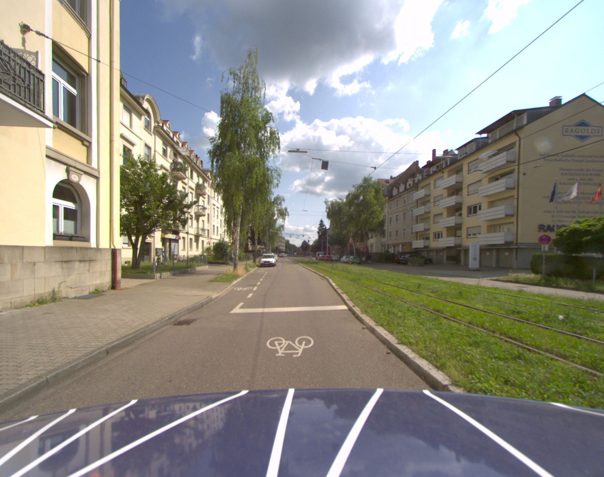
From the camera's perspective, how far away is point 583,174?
28.6 metres

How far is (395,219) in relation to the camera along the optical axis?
5761cm

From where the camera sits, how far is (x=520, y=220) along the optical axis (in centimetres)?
2800

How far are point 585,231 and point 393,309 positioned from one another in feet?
55.3

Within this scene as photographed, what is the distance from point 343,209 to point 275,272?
33614mm

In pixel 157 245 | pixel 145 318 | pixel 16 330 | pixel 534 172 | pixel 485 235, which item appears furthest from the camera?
pixel 485 235

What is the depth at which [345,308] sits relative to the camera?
738 cm

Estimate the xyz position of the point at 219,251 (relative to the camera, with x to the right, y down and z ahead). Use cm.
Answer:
(-1125, 182, 3504)

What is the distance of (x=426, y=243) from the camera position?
144 ft

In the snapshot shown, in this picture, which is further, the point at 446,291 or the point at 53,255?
the point at 446,291

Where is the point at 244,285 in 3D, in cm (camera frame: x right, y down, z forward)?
(-312, 254, 1390)

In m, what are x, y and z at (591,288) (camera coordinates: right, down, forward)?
(14.00, 2.47, 13.12)

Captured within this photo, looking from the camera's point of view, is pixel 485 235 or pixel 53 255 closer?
pixel 53 255

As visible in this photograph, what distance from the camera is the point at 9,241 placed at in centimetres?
590

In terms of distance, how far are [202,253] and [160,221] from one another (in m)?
27.2

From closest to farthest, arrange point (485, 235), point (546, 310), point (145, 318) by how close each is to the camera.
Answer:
point (145, 318) < point (546, 310) < point (485, 235)

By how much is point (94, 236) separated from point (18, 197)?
2.82 metres

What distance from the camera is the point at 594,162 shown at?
28833mm

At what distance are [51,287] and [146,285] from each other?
5.13 meters

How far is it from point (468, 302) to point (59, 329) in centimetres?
1095

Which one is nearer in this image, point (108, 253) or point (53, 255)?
point (53, 255)

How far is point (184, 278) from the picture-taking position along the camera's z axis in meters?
14.9

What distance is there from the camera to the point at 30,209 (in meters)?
6.47
